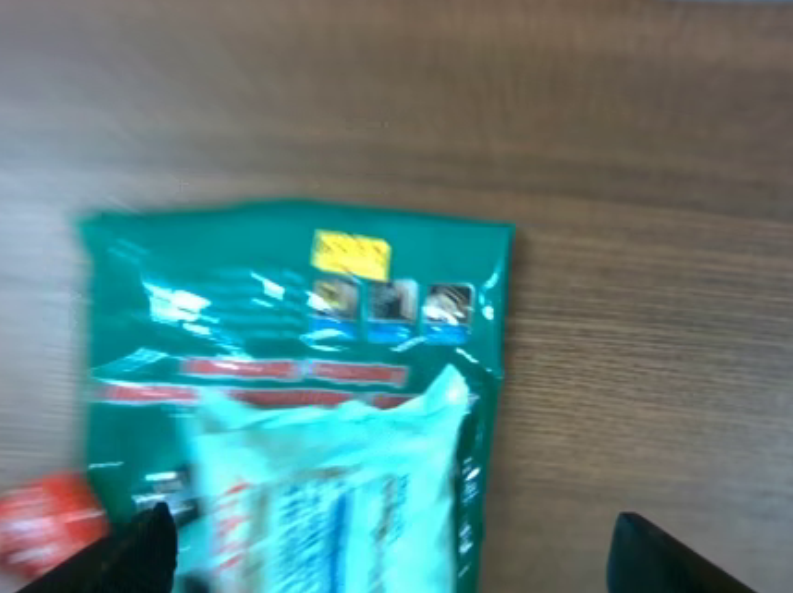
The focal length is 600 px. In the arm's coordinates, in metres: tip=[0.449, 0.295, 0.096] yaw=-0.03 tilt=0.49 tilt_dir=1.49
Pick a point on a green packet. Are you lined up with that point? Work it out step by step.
Green packet: pixel (292, 305)
Spot straight below the gripper: (385, 466)
Offset right in the image ≈ -0.028 m
Offset up in the image ≈ 0.045 m
Image right, in the arm's axes = (cos(yaw), sin(yaw)) = (cos(-0.03), sin(-0.03)) = (1.000, -0.030)
Image up, in the arm's axes = (-sin(yaw), cos(yaw)) = (0.030, 1.000)
Move = offset right * image right + offset up * image up = -0.028 * (1.000, -0.030) + 0.045 * (0.030, 1.000) = (-0.027, 0.046) m
New position = tip + move = (0.449, 0.295) + (-0.027, 0.046) = (0.422, 0.341) m
Length of the move = sqrt((-0.027)^2 + 0.046^2) = 0.053 m
Lined up (within 0.02 m)? 0.053 >= 0.02, so no
